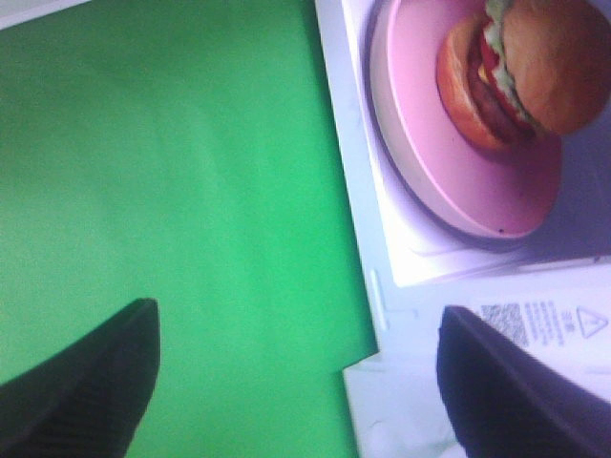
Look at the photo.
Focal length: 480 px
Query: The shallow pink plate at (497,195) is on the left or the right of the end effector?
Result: Right
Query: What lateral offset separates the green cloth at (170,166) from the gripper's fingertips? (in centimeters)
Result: Left 7.5 cm
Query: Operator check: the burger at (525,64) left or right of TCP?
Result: Right
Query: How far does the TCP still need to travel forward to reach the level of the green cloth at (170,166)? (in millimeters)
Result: 170 mm
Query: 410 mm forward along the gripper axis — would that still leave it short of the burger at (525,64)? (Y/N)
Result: N
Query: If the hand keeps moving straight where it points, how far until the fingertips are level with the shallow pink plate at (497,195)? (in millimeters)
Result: 240 mm
